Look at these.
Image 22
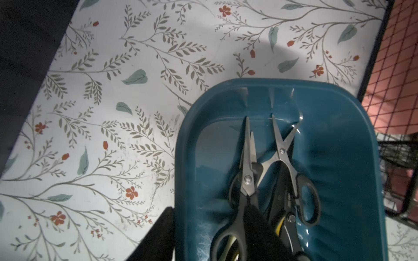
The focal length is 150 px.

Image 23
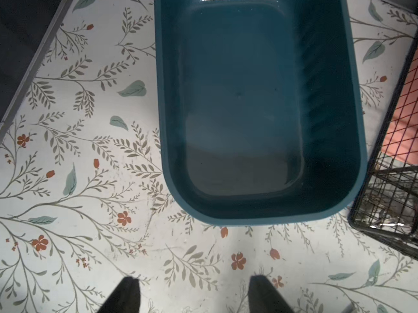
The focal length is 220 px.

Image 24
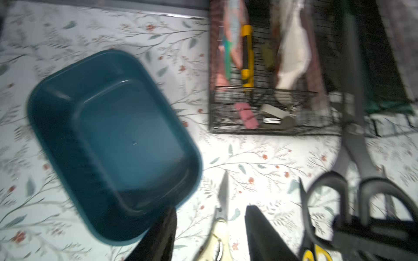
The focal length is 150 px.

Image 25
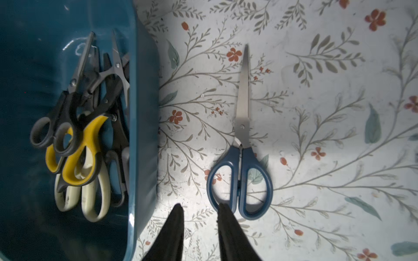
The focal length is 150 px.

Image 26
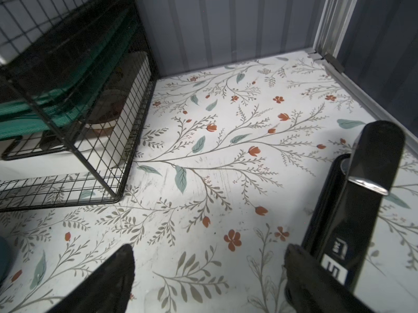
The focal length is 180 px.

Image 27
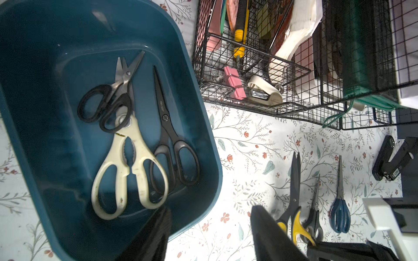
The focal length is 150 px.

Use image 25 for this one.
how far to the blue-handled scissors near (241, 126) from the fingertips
91 mm
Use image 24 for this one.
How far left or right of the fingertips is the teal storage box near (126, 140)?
left 147 mm
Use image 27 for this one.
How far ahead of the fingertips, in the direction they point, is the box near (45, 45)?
123 mm
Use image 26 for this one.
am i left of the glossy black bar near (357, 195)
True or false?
true
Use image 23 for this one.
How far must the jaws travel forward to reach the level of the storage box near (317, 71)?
172 mm
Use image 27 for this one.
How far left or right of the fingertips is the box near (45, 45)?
left 182 mm
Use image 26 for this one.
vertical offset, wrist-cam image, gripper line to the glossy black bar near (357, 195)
up 2 mm
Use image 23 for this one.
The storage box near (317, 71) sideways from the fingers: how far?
right 128 mm
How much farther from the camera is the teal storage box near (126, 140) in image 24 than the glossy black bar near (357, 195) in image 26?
130 mm
